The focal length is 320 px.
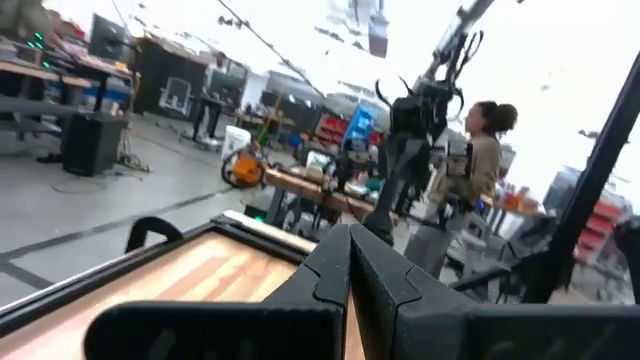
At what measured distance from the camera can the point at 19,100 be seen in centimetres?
283.6

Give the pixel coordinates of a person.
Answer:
[480, 150]

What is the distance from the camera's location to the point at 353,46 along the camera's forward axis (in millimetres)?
5196

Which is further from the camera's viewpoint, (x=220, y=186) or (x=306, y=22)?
(x=306, y=22)

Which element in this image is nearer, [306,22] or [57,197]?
[57,197]

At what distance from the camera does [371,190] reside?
2210 millimetres

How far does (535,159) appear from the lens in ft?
14.556

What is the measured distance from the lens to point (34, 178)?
105.47 inches

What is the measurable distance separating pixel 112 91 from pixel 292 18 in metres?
2.917

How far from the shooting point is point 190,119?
5834 mm

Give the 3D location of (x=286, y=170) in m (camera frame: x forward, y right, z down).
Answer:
(1.969, -0.216, -0.073)

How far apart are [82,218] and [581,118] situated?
18.632 ft

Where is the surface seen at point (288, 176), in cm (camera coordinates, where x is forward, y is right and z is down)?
(187.7, -19.4, -3.5)

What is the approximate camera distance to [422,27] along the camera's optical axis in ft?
15.625

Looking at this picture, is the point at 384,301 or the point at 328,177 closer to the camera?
the point at 384,301

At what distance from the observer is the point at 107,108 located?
4.108 meters

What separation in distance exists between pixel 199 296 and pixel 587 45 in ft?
17.571

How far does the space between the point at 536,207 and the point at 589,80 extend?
77.77 inches
